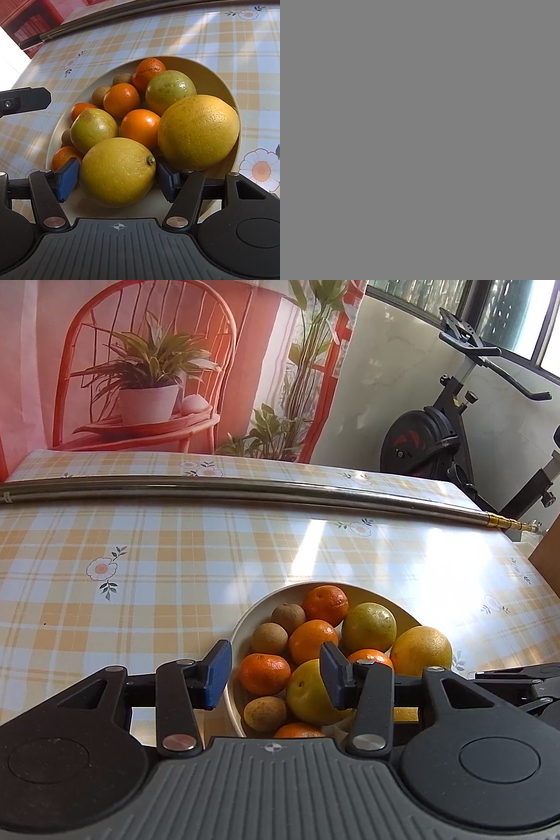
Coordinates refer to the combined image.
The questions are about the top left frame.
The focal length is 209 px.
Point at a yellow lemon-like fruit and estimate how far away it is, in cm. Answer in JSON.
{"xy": [117, 172], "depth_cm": 11.7}
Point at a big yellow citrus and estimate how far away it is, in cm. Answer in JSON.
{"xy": [198, 132], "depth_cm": 13.0}
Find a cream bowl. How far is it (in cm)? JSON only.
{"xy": [221, 84], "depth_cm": 17.0}
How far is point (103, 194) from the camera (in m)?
0.12
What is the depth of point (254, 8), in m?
0.24
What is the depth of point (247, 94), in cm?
17.9
